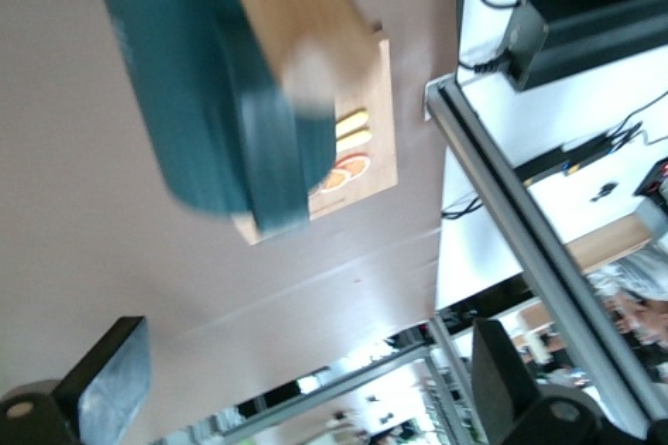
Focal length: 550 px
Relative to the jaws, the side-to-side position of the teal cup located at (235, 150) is 0.7 inches left.
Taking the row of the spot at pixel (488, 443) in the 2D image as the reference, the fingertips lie above it.
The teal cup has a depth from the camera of 5.5 inches.
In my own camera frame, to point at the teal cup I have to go up.
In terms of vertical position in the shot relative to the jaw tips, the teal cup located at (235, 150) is further up.
